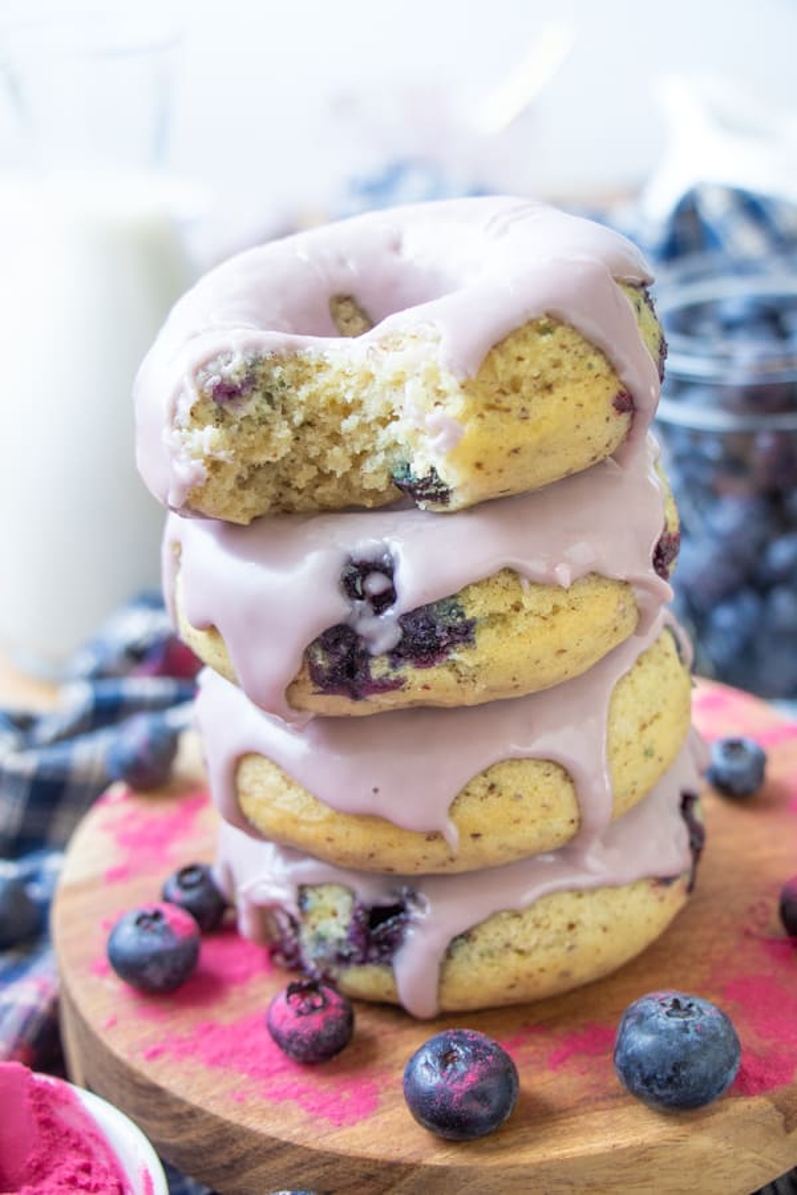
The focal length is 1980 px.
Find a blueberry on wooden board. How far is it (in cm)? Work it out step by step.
Position in the image: (676, 1050)
Edges: (618, 1035), (737, 1069)
Apparent span = √((737 - 618)² + (1069 - 1035)²) = 124 px
True span ≈ 1.7 cm
Distance = focal length × true span / apparent span = 1980 × 1.7 / 124 = 27.1 cm
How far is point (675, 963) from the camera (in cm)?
29.7
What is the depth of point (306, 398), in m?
0.258
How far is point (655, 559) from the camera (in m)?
0.280
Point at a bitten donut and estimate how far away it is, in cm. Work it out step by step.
Position in the image: (399, 365)
Edges: (140, 417), (654, 314)
Apparent span = √((654 - 140)² + (417 - 314)²) = 524 px
True span ≈ 6.8 cm
Distance = focal length × true span / apparent span = 1980 × 6.8 / 524 = 25.7 cm
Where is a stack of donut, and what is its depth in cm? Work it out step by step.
Position in the image: (429, 596)
Edges: (383, 211), (482, 1001)
Apparent span = √((482 - 383)² + (1001 - 211)²) = 796 px
True span ≈ 10.9 cm
Distance = focal length × true span / apparent span = 1980 × 10.9 / 796 = 27.1 cm
